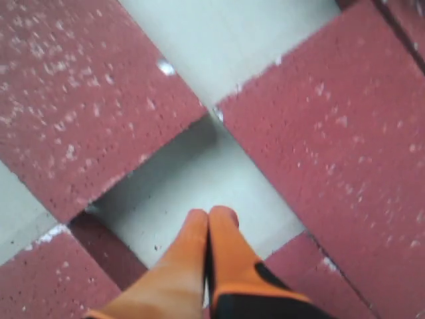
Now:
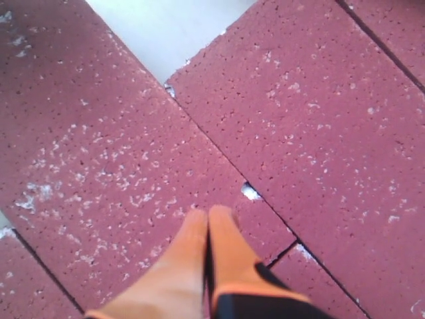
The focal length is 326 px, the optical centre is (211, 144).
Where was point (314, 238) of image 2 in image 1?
[340, 255]
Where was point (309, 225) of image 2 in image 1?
[337, 244]
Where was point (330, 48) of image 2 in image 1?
[384, 85]
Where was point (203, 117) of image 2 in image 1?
[251, 144]
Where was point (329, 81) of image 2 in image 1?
[378, 117]
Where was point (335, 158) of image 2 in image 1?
[370, 189]
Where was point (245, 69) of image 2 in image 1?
[295, 99]
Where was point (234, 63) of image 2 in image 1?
[286, 93]
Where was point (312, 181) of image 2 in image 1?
[346, 208]
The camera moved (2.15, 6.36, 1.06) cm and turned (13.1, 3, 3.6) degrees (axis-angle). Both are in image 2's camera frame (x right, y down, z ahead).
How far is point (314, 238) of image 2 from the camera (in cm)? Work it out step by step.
In image 1: (340, 255)
Lens distortion: small
Corrected for the turn = (340, 255) rotated by (-13.1, -3, -3.6) degrees = (343, 334)
Disparity in y = 334 - 238 = 96 px
Pixels from centre = 334 - 144 = 190 px
Depth = (focal length * move down - pixels from centre * move ahead) / disparity = (326 * 6.36 - 190 * 1.06) / 96 = (2073.36 - 201.4) / 96 = 1871.96 / 96 = 19.5 cm
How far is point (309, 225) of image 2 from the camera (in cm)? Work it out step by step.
In image 1: (337, 244)
Lens distortion: small
Corrected for the turn = (337, 244) rotated by (-13.1, -3, -3.6) degrees = (338, 322)
Disparity in y = 322 - 225 = 97 px
Pixels from centre = 322 - 144 = 178 px
Depth = (focal length * move down - pixels from centre * move ahead) / disparity = (326 * 6.36 - 178 * 1.06) / 97 = (2073.36 - 188.68) / 97 = 1884.68 / 97 = 19.4 cm
